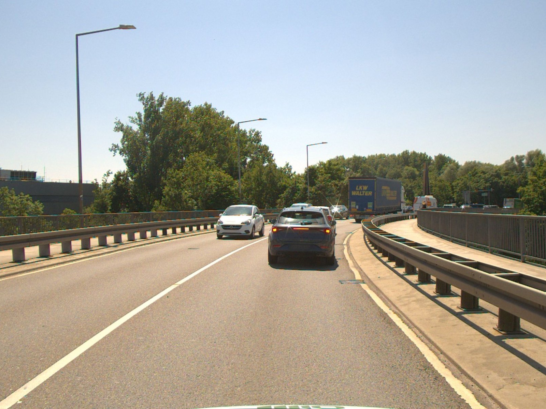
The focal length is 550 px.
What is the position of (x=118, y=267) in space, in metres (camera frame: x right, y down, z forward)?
(-3.76, 1.47, 13.44)

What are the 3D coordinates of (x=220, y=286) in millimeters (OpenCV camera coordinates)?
(-989, 1461, 10318)

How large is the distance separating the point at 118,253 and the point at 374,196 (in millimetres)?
34874

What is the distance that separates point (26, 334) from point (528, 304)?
5.39 metres

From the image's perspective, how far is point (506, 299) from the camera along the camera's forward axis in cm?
542

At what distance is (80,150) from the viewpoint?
78.2 feet

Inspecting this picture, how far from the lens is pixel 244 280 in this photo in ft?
36.3

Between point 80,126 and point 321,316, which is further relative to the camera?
point 80,126

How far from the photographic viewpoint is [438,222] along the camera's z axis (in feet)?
73.4

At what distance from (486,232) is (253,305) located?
9.29m

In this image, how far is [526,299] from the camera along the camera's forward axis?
5.10m

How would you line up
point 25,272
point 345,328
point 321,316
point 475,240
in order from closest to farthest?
point 345,328 → point 321,316 → point 25,272 → point 475,240

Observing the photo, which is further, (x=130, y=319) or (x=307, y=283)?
(x=307, y=283)

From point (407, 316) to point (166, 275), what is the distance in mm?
6027

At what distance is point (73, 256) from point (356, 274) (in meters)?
8.18

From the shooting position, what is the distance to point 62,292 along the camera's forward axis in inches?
373

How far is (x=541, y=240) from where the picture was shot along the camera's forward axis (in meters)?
11.4

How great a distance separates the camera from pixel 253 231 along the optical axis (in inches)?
989

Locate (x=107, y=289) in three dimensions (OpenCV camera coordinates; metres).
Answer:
(-2.94, 1.44, 9.78)

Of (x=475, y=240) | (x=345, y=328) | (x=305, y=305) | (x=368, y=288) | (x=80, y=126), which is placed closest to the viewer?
(x=345, y=328)

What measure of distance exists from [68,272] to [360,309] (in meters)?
7.29

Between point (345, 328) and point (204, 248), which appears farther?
point (204, 248)

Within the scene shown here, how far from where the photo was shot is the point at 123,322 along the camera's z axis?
7.08 metres
